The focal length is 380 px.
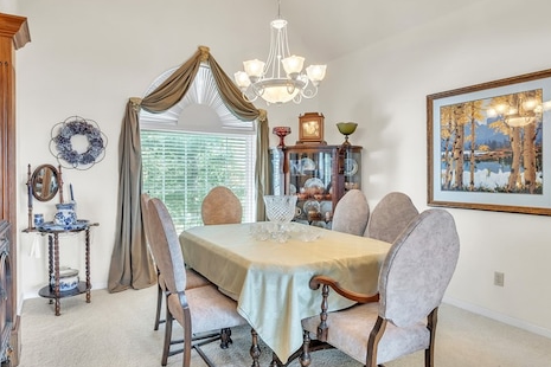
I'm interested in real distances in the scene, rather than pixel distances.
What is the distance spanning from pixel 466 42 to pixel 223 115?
276 cm

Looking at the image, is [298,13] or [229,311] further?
[298,13]

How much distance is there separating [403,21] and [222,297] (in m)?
3.44

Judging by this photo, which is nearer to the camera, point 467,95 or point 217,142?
point 467,95

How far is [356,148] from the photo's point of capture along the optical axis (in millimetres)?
4661

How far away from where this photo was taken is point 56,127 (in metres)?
3.69

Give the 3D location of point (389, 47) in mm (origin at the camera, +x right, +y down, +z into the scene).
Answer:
(1286, -1556, 4439)

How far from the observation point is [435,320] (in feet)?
6.97

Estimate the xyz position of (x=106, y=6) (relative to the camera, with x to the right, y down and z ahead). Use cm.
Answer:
(-182, -190, 390)

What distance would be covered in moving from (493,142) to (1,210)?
3.90 metres

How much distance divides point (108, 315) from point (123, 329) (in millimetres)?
378

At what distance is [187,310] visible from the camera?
216 centimetres

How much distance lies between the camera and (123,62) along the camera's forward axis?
13.2 feet

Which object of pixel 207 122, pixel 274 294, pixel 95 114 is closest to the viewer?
pixel 274 294

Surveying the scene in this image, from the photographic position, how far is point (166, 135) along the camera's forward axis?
4.52 metres

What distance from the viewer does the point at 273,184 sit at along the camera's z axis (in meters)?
5.06

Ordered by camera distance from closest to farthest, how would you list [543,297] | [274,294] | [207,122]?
[274,294], [543,297], [207,122]

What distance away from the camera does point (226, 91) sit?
4618 millimetres

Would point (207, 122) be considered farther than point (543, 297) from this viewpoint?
Yes

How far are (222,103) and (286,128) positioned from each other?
0.87m

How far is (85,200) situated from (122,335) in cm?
161

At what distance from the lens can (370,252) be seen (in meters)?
2.47

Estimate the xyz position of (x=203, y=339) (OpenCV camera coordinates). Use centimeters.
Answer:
(-53, 113, 283)
